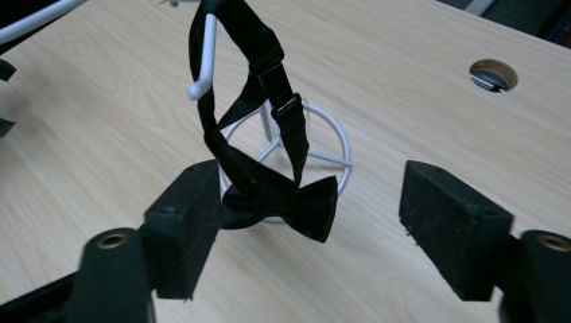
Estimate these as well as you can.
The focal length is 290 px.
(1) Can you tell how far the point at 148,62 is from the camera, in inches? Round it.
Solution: Around 15 inches.
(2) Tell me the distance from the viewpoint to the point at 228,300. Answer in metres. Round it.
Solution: Around 0.24 metres.
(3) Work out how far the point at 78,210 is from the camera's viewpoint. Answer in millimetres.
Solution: Around 293 millimetres.
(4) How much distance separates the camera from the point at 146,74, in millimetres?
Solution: Around 371 millimetres.
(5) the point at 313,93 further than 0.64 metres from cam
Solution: No.
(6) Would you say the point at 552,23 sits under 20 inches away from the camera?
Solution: No.
